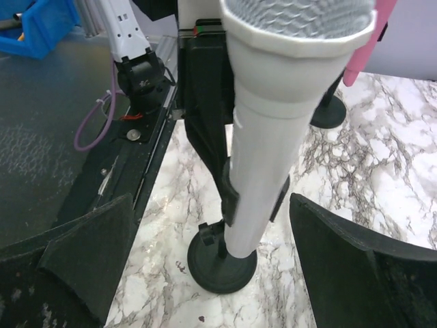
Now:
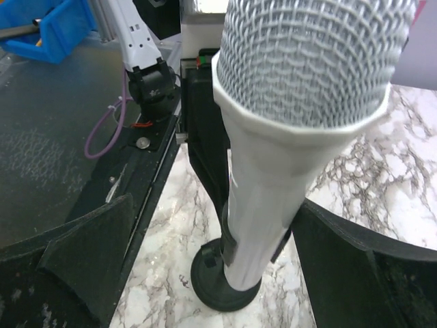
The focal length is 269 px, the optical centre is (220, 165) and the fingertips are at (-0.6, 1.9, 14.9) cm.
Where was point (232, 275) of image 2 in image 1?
[233, 240]
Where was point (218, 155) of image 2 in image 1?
[216, 122]
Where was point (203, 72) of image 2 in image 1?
[201, 40]
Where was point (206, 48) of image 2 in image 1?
[203, 18]
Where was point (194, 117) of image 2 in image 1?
[193, 85]
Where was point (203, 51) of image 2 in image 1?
[200, 21]
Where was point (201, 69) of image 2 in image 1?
[199, 37]
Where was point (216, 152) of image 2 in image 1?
[215, 119]
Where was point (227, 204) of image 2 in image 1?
[227, 161]
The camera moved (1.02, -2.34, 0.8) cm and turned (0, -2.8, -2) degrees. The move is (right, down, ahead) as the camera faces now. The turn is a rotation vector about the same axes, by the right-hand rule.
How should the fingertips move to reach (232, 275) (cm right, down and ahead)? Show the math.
Same point in image 1: (233, 240)
Lens distortion: small
Corrected for the turn = (233, 240) rotated by (0, 2.8, 2) degrees = (244, 241)
Shift in y = 241 - 275 = -34 px
Pixels from centre = 241 - 165 = 76 px
Depth = (focal length * move down - pixels from centre * move ahead) / shift = (269 * (-2.34) - 76 * 0.8) / (-34) = (-629.46 - 60.8) / (-34) = -690.26 / (-34) = 20.3 cm
Right of the camera = (x - centre x) * depth / focal length = (232 - 220) * 20.3 / 269 = 0.9 cm
Down from the camera = (y - centre y) * depth / focal length = (275 - 165) * 20.3 / 269 = 8.3 cm
Offset = (right, down, depth) - fingertips = (0.9, 8.3, 20.3) - (-0.6, 1.9, 14.9) = (1.5, 6.4, 5.4) cm
Between the fingers? no
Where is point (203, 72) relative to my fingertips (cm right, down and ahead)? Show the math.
Same point in image 1: (201, 40)
Lens distortion: small
Corrected for the turn = (201, 40) rotated by (0, 2.8, 2) degrees = (219, 40)
Shift in y = 40 - 72 = -32 px
Pixels from centre = 40 - 165 = -125 px
Depth = (focal length * move down - pixels from centre * move ahead) / shift = (269 * (-2.34) - (-125) * 0.8) / (-32) = (-629.46 - (-100)) / (-32) = -529.46 / (-32) = 16.5 cm
Right of the camera = (x - centre x) * depth / focal length = (203 - 220) * 16.5 / 269 = -1.0 cm
Down from the camera = (y - centre y) * depth / focal length = (72 - 165) * 16.5 / 269 = -5.7 cm
Offset = (right, down, depth) - fingertips = (-1.0, -5.7, 16.5) - (-0.6, 1.9, 14.9) = (-0.4, -7.6, 1.6) cm
Between the fingers? no
